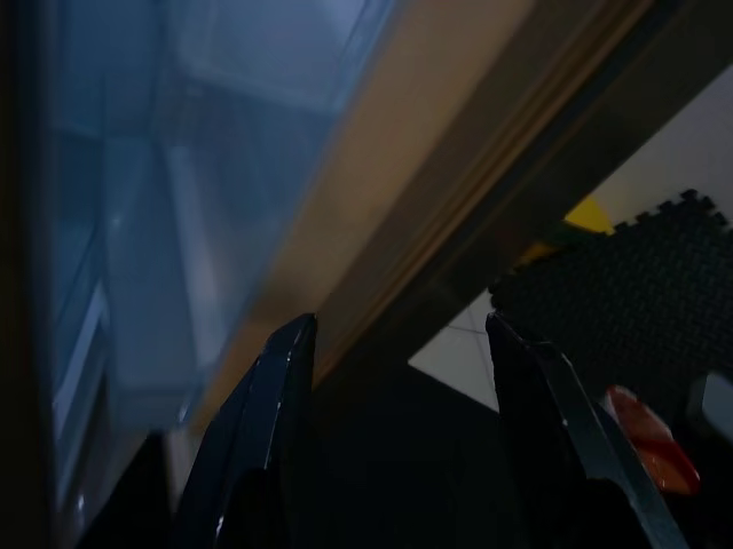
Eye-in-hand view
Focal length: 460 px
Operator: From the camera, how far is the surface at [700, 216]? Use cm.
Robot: roughly 83.6 centimetres
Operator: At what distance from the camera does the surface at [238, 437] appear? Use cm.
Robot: roughly 7.0 centimetres
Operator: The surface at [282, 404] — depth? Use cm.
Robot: roughly 7.6 centimetres
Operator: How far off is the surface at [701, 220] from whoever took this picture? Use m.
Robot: roughly 0.835 metres
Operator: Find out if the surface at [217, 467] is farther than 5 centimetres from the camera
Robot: yep
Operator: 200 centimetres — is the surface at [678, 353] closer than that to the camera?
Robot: yep
